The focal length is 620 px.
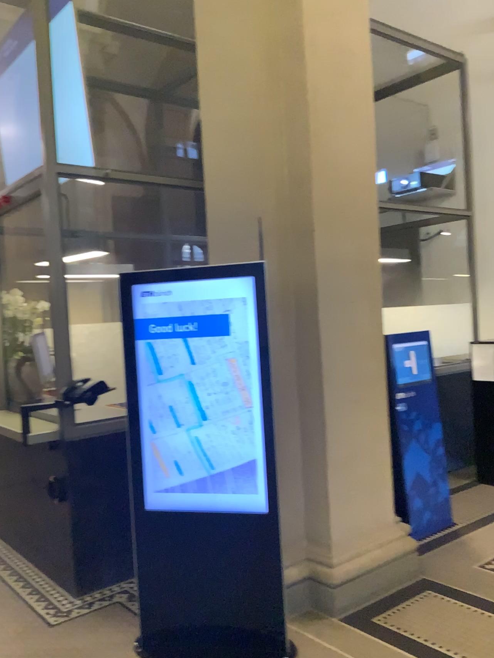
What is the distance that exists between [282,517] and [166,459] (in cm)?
75

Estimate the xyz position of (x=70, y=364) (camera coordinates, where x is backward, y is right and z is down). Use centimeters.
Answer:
(-365, -103, 21)

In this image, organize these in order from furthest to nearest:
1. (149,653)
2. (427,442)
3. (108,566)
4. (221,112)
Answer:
(427,442), (108,566), (221,112), (149,653)

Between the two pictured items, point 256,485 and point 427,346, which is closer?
point 256,485

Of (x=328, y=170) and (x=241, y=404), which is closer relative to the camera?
(x=241, y=404)

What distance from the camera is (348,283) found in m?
3.46

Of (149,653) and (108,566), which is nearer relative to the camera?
(149,653)

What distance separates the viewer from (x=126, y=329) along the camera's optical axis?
10.2ft

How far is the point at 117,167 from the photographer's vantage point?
416 centimetres

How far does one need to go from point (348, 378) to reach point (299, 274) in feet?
2.13

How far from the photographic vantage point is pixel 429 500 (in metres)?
4.18

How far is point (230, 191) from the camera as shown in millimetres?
3463

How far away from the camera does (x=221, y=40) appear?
3.40 m

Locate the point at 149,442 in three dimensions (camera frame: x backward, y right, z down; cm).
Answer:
(-302, -48, 55)

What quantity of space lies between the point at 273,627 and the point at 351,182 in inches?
90.9

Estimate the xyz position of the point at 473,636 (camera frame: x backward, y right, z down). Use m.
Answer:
(-2.87, 1.06, 1.44)

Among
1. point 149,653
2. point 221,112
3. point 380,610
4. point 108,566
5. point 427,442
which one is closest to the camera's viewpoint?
point 149,653

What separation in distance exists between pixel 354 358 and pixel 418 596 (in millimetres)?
1308

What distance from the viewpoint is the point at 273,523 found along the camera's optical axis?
283cm

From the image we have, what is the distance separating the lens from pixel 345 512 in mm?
3430

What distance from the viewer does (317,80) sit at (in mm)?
3280

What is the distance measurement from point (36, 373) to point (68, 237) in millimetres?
827

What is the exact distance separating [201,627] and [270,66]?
290 cm
